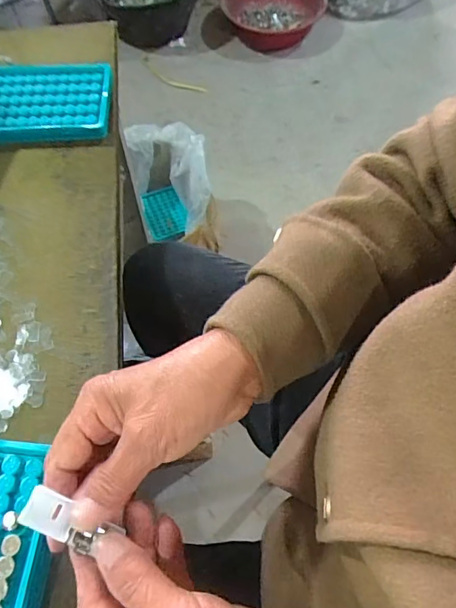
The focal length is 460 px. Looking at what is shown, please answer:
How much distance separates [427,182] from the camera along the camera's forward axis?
291 mm

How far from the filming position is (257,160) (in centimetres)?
145.1

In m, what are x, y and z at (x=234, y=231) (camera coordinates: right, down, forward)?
(0.018, -0.198, 1.290)

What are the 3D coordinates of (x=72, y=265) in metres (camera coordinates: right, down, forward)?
(-0.133, -0.033, 0.398)

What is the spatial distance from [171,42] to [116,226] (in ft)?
5.120

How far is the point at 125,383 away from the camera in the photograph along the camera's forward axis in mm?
247

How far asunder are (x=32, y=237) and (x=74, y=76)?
188mm

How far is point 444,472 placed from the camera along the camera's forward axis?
0.197 m

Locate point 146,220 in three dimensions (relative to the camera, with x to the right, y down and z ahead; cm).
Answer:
(-18.5, -19.0, 106.2)

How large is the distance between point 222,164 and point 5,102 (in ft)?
3.354

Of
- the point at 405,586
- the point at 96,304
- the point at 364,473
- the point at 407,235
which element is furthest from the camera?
the point at 96,304

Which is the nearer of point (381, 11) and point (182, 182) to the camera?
point (182, 182)

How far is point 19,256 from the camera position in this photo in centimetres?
39.9

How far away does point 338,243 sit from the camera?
27.6 centimetres

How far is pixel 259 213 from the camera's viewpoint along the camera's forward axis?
4.415ft

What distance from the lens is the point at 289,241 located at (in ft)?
0.942

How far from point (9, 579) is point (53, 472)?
0.252ft

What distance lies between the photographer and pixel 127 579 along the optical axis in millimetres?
218

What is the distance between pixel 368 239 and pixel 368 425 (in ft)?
0.388

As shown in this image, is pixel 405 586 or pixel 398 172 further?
pixel 398 172

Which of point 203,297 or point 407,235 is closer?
point 407,235

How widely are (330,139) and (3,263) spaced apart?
4.167 feet

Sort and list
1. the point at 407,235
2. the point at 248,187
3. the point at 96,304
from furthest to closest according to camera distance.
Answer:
1. the point at 248,187
2. the point at 96,304
3. the point at 407,235
